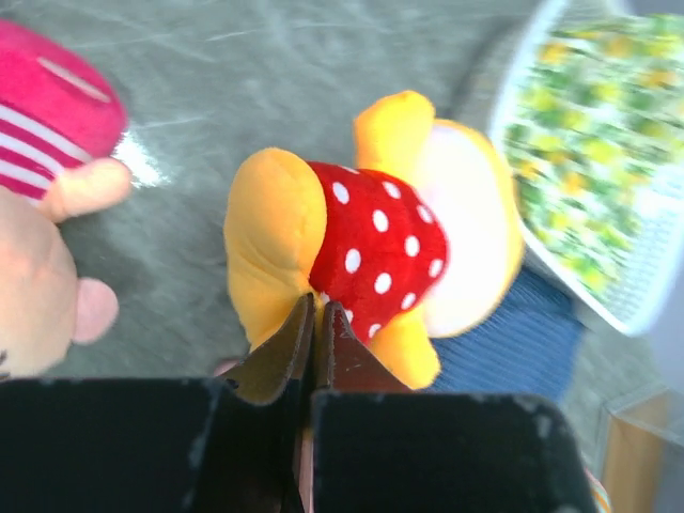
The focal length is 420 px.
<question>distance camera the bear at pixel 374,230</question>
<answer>0.151 metres</answer>
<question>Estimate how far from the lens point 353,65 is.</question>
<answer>0.343 metres</answer>
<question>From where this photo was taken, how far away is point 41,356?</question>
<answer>0.192 metres</answer>
